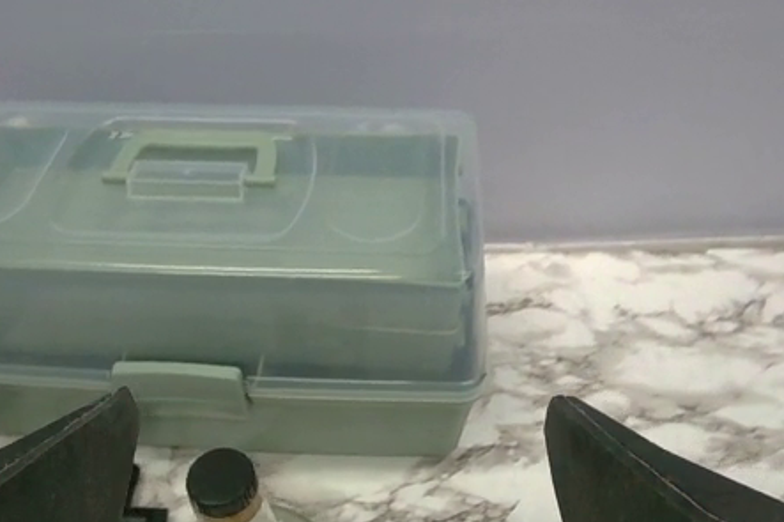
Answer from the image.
- How far left or right should I steer the arm to line up with the black cap? A rough figure will do.
- left by 2 in
- Robot self-check: advance 3.4 in in gripper direction; still short of the translucent grey-green toolbox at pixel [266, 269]?
- yes
- What's the z-distance of the black cap from the camera? A rough figure will do.
- roughly 11 in
